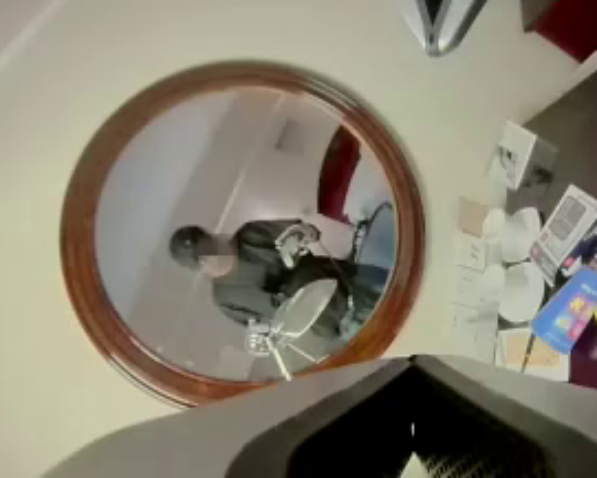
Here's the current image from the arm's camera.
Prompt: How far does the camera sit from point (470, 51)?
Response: Seen from the camera, point (470, 51) lies at a depth of 96.6 cm.

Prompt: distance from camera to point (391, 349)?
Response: The depth of point (391, 349) is 70.6 cm.

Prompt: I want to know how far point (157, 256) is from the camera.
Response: Judging by eye, point (157, 256) is 70.3 cm from the camera.

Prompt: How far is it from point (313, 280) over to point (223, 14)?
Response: Measured point to point, point (313, 280) and point (223, 14) are 78.8 cm apart.

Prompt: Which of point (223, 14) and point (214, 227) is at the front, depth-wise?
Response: Depth-wise, of point (223, 14) and point (214, 227), the nearer is point (214, 227).

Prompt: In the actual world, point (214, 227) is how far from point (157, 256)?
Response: Point (214, 227) and point (157, 256) sit about 12.8 cm from each other.

